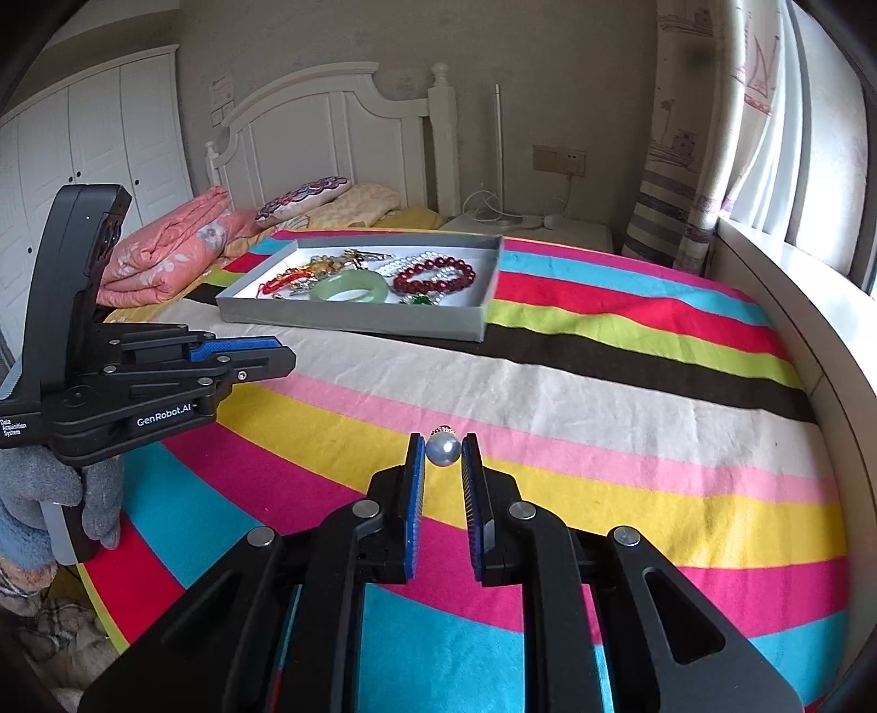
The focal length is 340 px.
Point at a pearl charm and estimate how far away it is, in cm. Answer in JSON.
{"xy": [443, 446], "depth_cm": 12.1}
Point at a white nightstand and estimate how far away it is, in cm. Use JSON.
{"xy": [576, 233], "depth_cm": 89.2}
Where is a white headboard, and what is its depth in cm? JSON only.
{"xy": [318, 122], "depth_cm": 108.6}
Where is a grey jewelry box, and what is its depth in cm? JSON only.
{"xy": [461, 313], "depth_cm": 24.8}
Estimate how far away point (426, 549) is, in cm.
14.3
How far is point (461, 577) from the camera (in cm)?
13.1
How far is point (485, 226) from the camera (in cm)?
95.7
